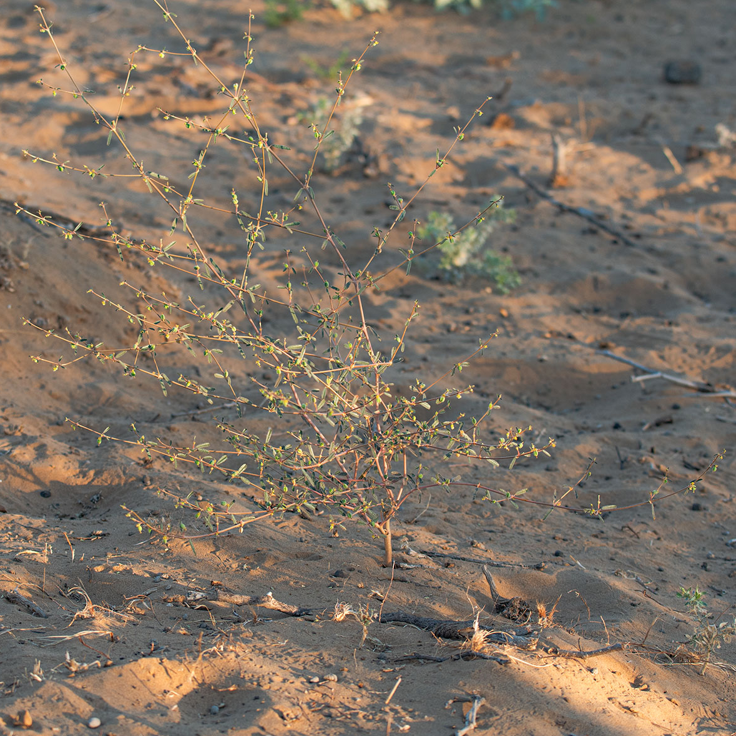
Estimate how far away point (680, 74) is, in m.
7.68
